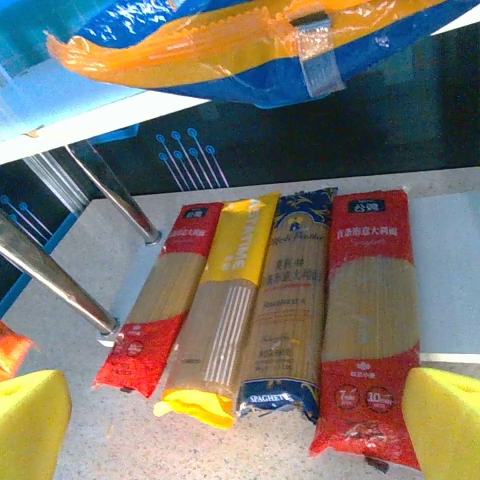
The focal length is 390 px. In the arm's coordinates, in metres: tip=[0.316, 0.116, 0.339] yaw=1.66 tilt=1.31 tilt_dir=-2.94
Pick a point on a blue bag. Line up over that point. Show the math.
Blue bag: pixel (239, 41)
Going straight down, the gripper lands: below the picture
Gap right in the picture ≈ 0.021 m
Gap up in the picture ≈ 0.098 m
Picture right, in the arm's axes = (cos(yaw), sin(yaw)) = (cos(1.66), sin(1.66)) = (-0.089, 0.996)
Picture up, in the arm's axes = (-sin(yaw), cos(yaw)) = (-0.996, -0.089)
Move = gap right × picture right + gap up × picture up = 0.021 × (-0.089, 0.996) + 0.098 × (-0.996, -0.089) = (-0.099, 0.012) m
New position = tip + move = (0.316, 0.116) + (-0.099, 0.012) = (0.217, 0.128) m
Distance to move = √((-0.099)² + 0.012²) = 0.100 m
Lined up to begin with (within 0.02 m)? 0.100 ≥ 0.02, so no
